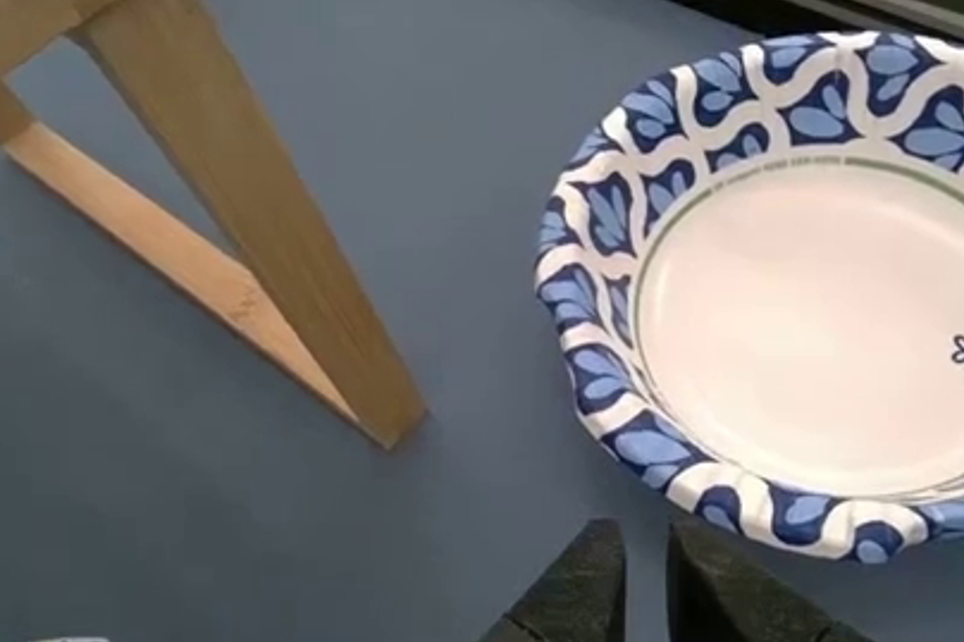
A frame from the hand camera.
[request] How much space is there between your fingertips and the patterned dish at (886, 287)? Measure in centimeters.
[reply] Approximately 18.4 centimeters.
